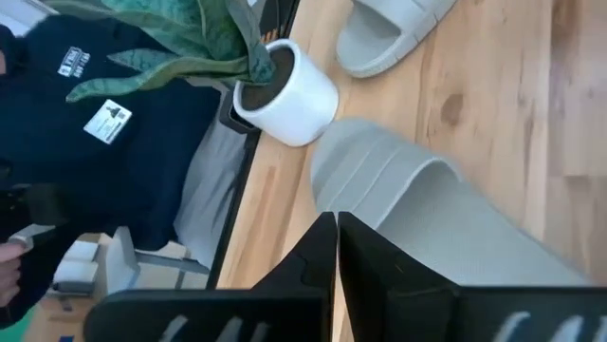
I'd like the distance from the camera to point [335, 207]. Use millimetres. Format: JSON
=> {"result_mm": 234}
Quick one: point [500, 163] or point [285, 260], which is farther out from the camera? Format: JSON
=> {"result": "point [500, 163]"}
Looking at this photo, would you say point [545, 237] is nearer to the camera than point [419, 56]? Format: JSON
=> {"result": true}
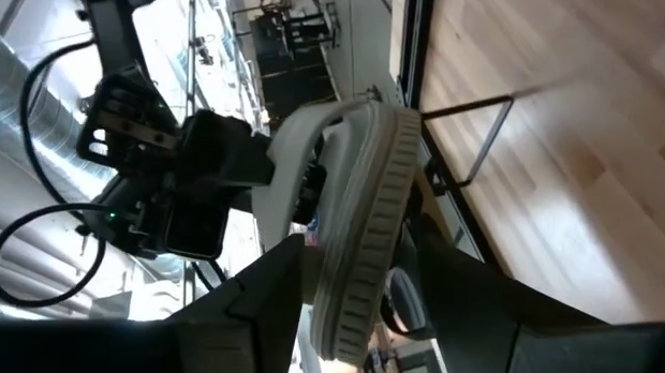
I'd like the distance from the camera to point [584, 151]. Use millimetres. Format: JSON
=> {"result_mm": 327}
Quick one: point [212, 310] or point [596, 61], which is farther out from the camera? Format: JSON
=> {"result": "point [596, 61]"}
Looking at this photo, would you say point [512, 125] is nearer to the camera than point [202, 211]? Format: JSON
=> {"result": false}
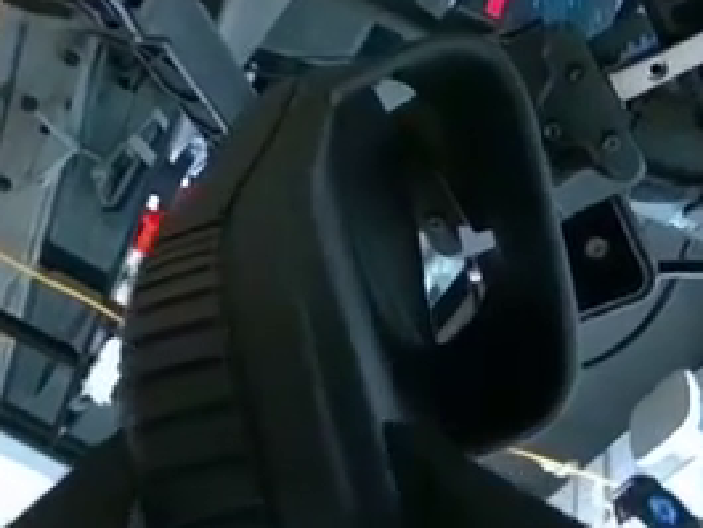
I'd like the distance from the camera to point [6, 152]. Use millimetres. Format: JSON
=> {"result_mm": 3490}
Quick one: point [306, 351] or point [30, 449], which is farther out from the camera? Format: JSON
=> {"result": "point [30, 449]"}
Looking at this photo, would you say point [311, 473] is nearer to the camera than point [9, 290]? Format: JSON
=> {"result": true}
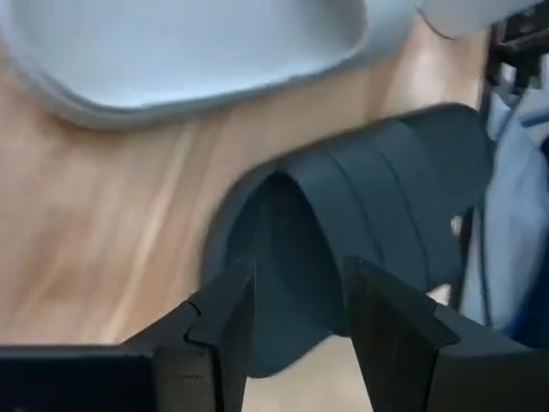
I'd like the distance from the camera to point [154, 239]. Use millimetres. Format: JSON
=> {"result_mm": 175}
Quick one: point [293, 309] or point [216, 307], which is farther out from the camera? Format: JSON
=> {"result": "point [293, 309]"}
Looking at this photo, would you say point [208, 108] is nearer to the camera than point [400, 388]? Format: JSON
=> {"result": false}
